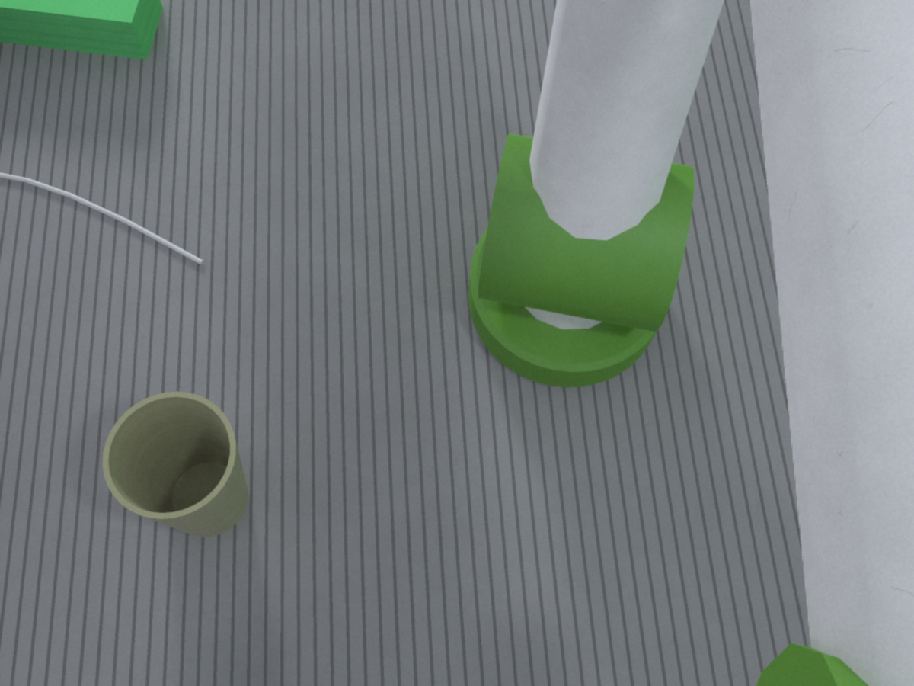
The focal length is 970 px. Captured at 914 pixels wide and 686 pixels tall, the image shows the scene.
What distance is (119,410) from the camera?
606mm

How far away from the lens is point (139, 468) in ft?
1.754

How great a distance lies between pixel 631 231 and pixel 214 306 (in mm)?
283

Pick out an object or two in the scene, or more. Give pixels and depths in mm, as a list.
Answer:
- cup [177,464]: 574 mm

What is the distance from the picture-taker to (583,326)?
0.593 meters

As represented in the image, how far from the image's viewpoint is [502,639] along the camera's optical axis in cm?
55.6

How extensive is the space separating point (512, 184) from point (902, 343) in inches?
13.23

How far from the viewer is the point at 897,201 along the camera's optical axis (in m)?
0.198

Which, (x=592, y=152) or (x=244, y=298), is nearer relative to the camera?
(x=592, y=152)

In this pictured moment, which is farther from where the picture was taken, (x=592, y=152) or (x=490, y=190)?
(x=490, y=190)

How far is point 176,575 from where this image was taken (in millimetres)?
567

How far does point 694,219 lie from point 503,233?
8.19 inches

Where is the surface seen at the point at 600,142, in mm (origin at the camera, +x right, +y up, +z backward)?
(68, 96, -461)

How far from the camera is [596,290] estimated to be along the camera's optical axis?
0.525 metres

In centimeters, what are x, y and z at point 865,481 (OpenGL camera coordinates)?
(8.4, -2.9, -20.0)

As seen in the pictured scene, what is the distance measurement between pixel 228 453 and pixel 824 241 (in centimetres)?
41.7

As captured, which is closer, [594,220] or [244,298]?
[594,220]

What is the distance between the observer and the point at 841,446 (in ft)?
0.675
